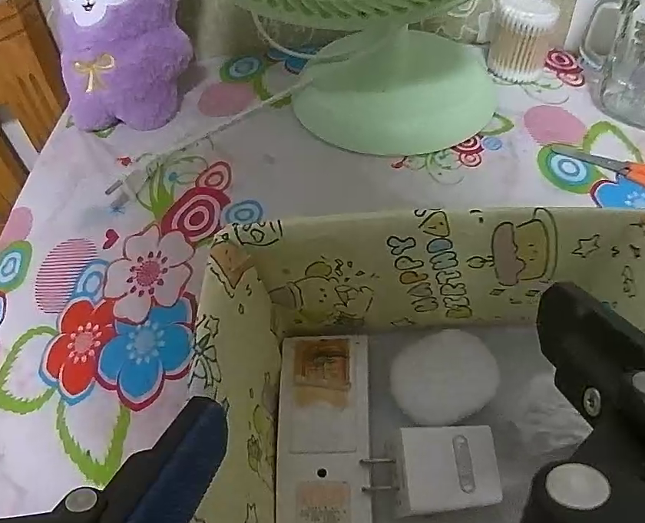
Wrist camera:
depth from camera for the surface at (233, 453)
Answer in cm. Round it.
roughly 16 cm
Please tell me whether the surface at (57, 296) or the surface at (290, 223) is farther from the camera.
the surface at (57, 296)
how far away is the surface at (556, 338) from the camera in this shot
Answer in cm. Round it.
roughly 9 cm
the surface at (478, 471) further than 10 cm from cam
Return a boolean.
true
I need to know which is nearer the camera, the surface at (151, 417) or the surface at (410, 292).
the surface at (410, 292)
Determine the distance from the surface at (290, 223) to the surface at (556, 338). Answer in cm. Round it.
roughly 12 cm
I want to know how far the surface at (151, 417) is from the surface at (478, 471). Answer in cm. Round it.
roughly 18 cm
